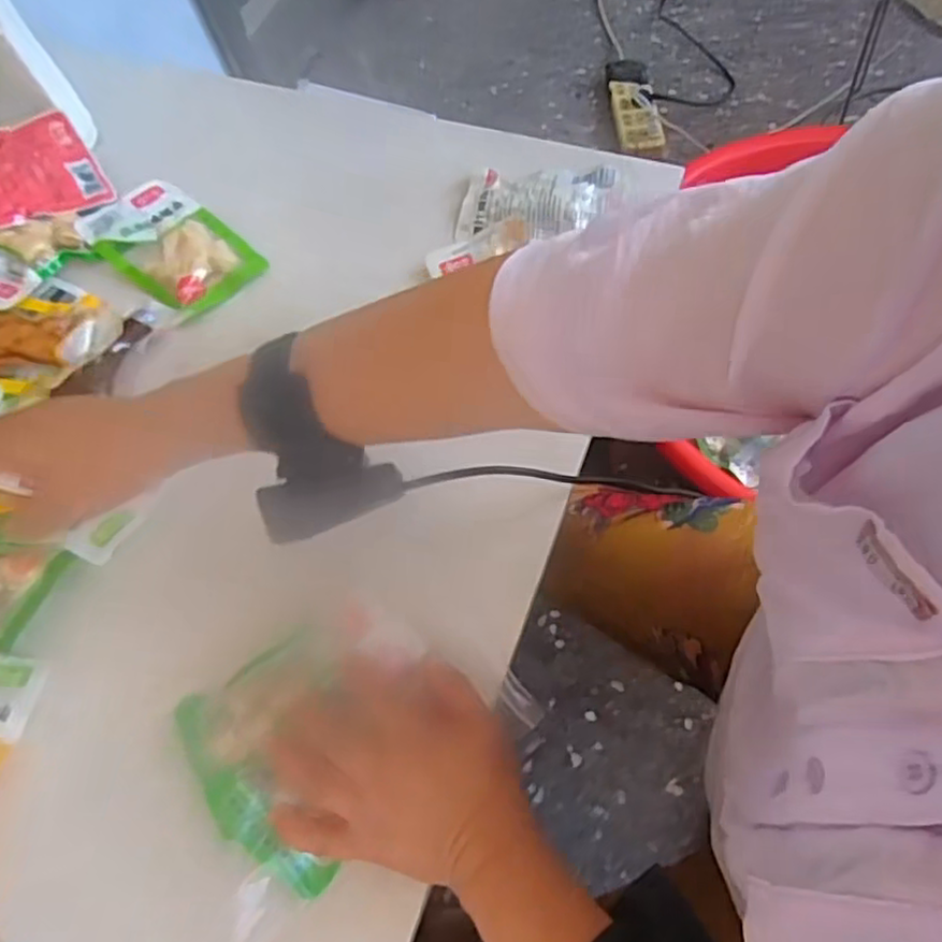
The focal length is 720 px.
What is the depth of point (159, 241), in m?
0.56
